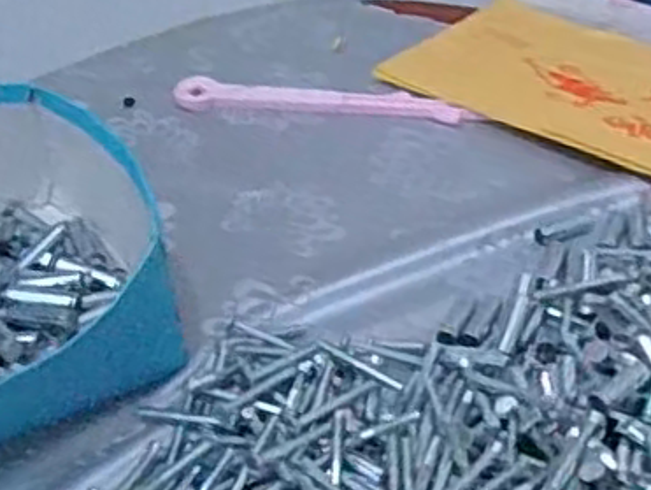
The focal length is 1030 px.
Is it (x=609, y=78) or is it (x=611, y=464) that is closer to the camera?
(x=611, y=464)

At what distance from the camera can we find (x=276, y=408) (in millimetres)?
539

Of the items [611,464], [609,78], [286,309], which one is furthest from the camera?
[609,78]

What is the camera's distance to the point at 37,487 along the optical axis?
50.1 cm

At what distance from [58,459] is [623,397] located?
28.1 centimetres

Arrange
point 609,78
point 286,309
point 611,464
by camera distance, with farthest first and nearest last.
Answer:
point 609,78 → point 286,309 → point 611,464

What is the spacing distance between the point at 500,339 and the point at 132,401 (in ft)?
0.685

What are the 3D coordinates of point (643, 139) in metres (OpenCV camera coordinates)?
(0.217, -0.073, 0.774)

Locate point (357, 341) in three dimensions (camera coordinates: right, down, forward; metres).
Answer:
(0.016, 0.055, 0.600)

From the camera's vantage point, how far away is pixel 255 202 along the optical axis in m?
0.711

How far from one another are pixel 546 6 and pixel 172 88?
1.110 feet

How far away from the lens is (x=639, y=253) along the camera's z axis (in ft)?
2.125

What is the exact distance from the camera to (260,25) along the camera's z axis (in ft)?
2.976

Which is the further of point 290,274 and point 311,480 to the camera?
point 290,274

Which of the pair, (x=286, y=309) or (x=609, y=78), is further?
(x=609, y=78)

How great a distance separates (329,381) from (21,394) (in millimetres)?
163

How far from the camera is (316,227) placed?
2.282 ft

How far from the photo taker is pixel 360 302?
0.633 metres

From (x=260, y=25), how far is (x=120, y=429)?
0.467 meters

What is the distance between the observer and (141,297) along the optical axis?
0.548 metres

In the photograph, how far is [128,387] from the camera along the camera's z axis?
0.558 metres

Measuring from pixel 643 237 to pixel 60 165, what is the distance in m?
0.374

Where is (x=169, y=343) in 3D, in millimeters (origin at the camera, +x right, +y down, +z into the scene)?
(-87, 55, 569)
